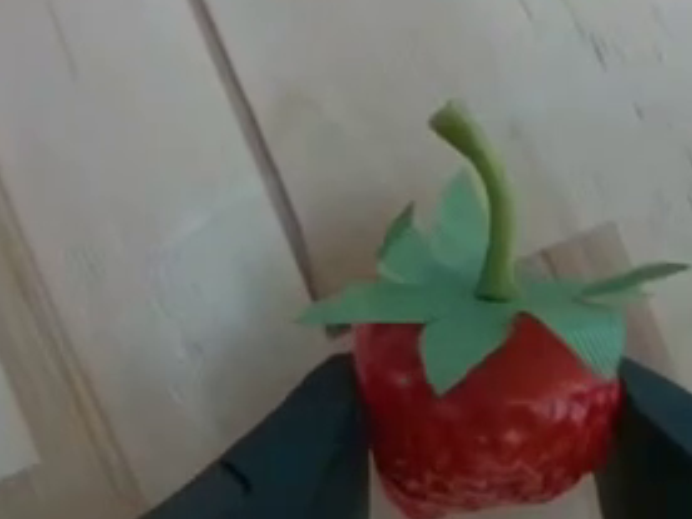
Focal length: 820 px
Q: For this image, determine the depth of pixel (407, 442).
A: 8.8cm
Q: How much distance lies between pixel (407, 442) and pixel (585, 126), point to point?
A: 5.4cm
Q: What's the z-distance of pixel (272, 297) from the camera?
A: 11.7cm
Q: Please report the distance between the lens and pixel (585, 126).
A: 11.4cm
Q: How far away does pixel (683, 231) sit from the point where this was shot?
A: 11.2cm
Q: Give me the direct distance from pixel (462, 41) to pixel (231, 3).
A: 3.3cm
